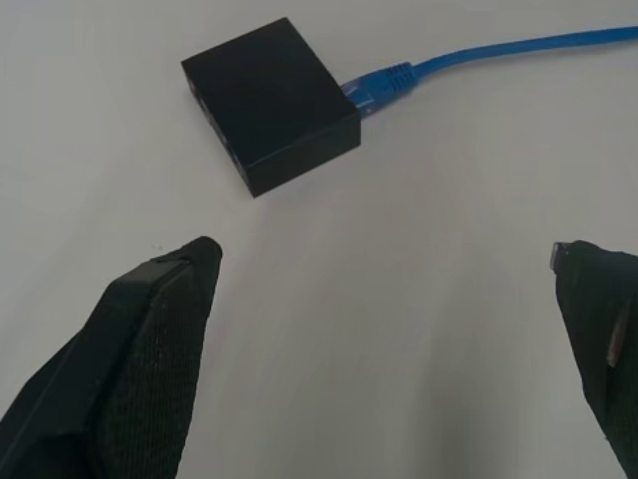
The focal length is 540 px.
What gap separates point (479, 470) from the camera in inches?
5.69

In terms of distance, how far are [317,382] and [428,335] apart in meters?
0.036

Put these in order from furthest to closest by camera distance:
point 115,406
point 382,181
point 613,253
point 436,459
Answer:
point 382,181 → point 436,459 → point 613,253 → point 115,406

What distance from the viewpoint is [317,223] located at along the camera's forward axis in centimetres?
18.4

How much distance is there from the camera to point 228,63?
19.7 cm

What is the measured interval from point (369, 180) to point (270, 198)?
3.5 centimetres

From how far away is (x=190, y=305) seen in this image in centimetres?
8.9

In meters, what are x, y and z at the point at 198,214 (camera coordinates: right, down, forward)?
(-0.041, -0.009, 0.189)

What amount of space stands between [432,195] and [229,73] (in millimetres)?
85

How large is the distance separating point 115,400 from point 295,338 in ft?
0.334

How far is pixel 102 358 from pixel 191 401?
0.027 metres

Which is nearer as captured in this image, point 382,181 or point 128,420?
point 128,420

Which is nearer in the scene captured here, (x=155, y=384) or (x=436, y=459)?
(x=155, y=384)

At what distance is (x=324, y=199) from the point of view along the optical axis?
0.188m

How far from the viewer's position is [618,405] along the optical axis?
0.076 meters

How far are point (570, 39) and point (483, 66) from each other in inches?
1.40

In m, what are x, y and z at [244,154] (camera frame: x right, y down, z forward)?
(-0.024, -0.028, 0.179)

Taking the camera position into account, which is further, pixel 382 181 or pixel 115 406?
pixel 382 181

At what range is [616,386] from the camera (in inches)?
3.01

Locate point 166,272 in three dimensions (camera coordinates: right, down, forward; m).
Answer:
(-0.023, 0.005, 0.084)

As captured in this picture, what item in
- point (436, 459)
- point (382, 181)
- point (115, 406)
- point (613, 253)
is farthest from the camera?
point (382, 181)

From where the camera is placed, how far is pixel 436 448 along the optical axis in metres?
0.148

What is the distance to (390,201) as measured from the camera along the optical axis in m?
0.185
